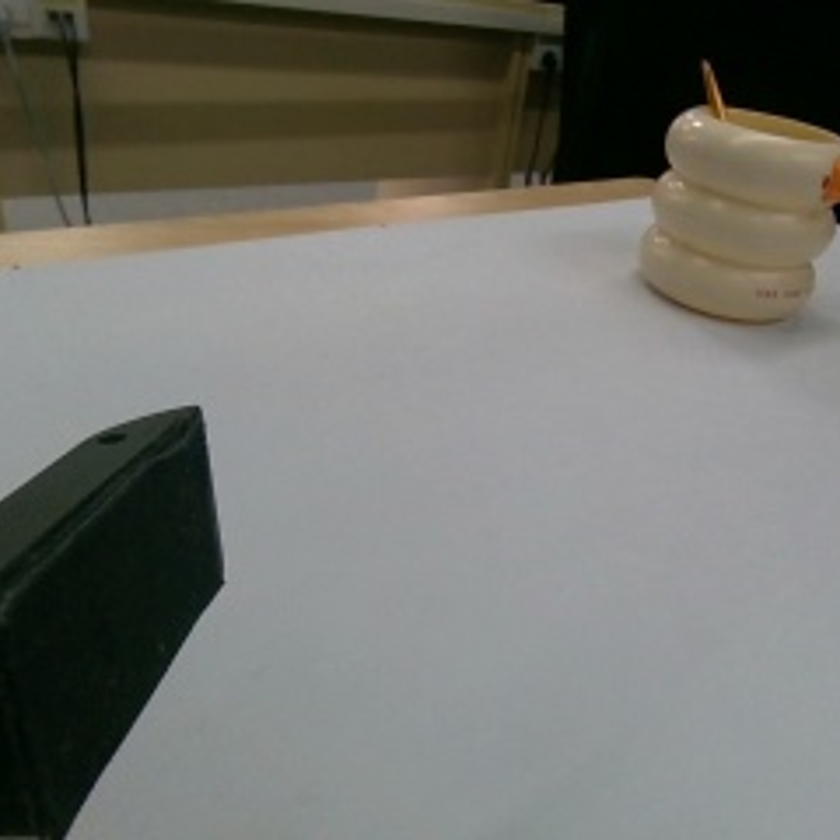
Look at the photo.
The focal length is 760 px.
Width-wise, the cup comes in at 3.9 inches.
